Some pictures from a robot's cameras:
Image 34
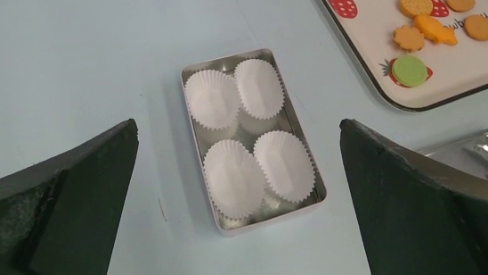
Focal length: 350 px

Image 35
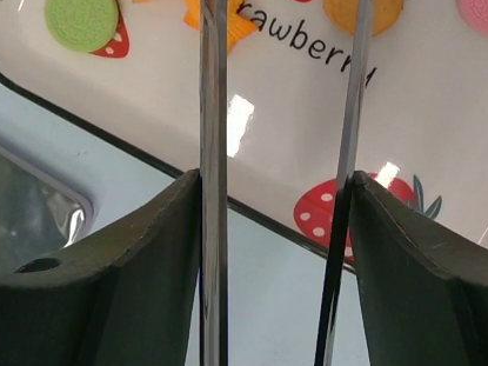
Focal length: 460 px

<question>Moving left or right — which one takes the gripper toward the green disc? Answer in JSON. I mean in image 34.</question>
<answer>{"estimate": "right"}</answer>
